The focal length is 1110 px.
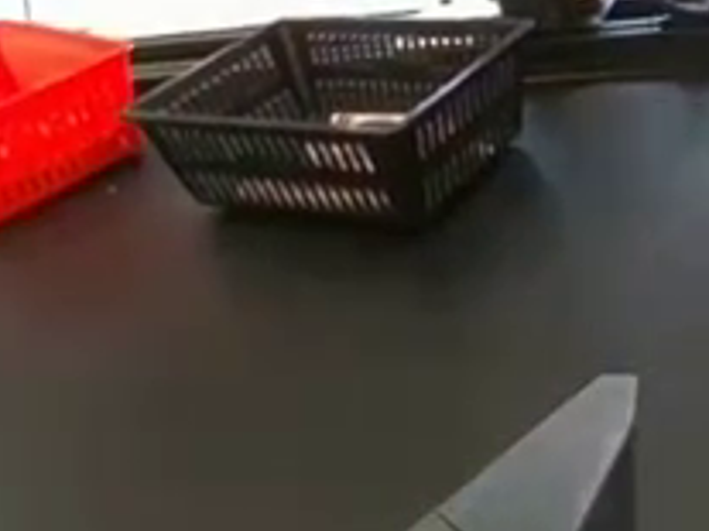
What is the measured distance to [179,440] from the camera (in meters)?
0.40

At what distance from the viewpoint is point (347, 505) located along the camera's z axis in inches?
13.44

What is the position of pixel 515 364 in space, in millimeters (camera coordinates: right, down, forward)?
(54, 33, 372)

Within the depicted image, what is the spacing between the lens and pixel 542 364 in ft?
1.21

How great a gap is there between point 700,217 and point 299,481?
0.588 ft

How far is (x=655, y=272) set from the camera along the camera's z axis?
0.39 metres

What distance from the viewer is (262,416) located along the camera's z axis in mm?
394

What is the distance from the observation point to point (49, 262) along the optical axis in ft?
1.79

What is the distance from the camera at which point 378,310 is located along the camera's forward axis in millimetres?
429

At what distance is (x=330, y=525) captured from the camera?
33.7 centimetres

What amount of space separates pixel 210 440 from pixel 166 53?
15.21 inches

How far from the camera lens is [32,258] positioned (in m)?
0.56

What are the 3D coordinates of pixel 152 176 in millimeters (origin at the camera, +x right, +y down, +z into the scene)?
(-97, -45, 603)

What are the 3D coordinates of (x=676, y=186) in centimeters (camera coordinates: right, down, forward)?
(13.1, -3.2, 44.0)

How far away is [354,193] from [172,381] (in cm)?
10.4
